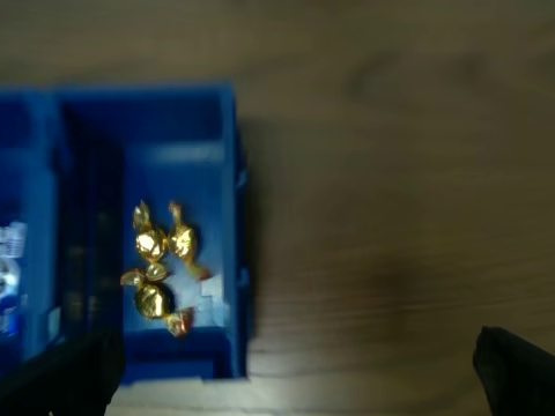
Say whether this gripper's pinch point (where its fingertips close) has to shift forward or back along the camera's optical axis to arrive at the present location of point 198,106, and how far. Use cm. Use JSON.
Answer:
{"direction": "forward", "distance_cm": 12.1}

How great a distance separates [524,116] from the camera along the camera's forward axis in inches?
11.41

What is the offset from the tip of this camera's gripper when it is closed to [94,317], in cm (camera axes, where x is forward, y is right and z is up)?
(12.9, -11.4, -3.3)

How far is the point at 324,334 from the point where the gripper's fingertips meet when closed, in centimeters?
17.9

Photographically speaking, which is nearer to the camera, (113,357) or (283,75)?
(113,357)

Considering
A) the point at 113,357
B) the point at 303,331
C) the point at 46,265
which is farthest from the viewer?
the point at 303,331

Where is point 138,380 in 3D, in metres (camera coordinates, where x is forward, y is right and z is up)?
(0.232, -0.084, -0.104)

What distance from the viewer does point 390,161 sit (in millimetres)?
284

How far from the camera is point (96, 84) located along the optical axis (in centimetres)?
29.0

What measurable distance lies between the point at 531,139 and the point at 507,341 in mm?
269

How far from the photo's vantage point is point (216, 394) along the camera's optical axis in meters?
0.26

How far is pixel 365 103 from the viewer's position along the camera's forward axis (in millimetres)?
290

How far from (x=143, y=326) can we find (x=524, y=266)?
11.07 inches

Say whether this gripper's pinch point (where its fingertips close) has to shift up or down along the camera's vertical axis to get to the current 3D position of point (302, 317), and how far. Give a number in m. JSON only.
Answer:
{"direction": "down", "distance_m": 0.046}

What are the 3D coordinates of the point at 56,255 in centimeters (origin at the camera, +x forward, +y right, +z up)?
(19.6, -11.0, -2.4)

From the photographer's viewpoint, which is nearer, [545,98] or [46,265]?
[46,265]

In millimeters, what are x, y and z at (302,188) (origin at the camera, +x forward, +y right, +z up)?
(281, 19, 14)

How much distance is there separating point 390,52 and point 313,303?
0.20 metres

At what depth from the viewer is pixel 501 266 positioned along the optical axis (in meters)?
0.27

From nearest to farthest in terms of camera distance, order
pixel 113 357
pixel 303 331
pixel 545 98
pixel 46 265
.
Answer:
pixel 113 357
pixel 46 265
pixel 303 331
pixel 545 98

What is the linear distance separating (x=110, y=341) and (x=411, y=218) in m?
0.23

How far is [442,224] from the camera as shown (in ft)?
0.91

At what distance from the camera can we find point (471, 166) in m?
0.28

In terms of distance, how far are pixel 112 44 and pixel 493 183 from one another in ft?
1.01

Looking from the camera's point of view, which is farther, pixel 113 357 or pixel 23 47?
pixel 23 47

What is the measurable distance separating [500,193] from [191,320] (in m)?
0.25

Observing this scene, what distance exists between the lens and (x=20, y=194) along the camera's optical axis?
0.901ft
